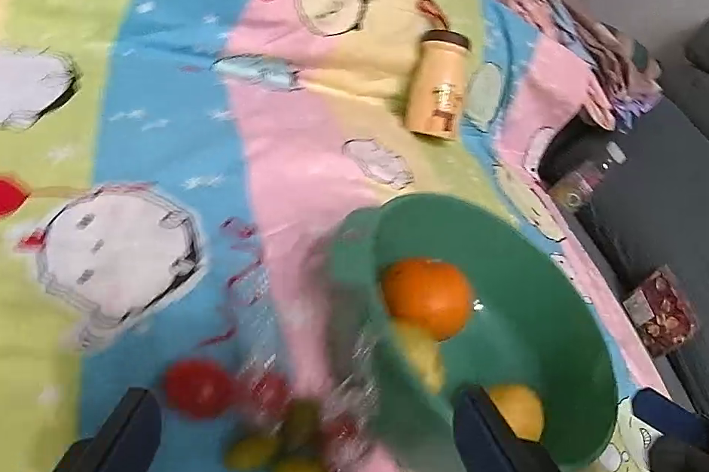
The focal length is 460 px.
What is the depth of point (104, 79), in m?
0.360
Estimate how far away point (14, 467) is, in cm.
16.0
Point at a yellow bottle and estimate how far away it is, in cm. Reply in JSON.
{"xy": [437, 92], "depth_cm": 52.2}
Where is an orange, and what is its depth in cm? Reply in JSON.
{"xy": [425, 296], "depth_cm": 28.6}
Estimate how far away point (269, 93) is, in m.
0.461
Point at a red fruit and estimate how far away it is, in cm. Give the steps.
Location: (199, 386)
Edges: (163, 389), (237, 389)
Size in pixels = 237 − 163 = 74 px
True size ≈ 3.6 cm
Depth = focal length × true size ÷ size in pixels = 460 × 3.6 ÷ 74 = 22.4 cm
